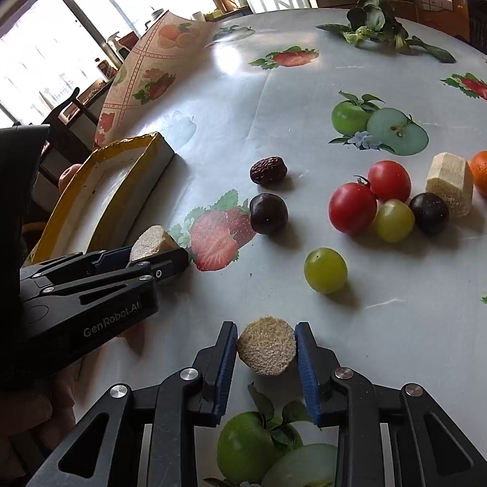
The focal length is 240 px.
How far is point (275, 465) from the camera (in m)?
0.10
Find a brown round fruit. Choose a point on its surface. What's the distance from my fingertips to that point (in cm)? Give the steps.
Where the fingertips would meet: at (266, 333), depth ≈ 12.9 cm
Brown round fruit: at (269, 213), depth ≈ 15.0 cm
Ahead = object depth - fingertip depth = 15.0 - 12.9 = 2.1 cm
Right of the fingertips ≈ 0.2 cm
Down from the fingertips ≈ -7.1 cm
Distance = √(ahead² + right² + down²) = √(2.1² + 0.2² + (-7.1)²) = 7.4 cm
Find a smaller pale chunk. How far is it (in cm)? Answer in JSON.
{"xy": [451, 179], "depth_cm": 10.5}
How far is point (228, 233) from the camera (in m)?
0.18
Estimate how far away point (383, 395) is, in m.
0.07
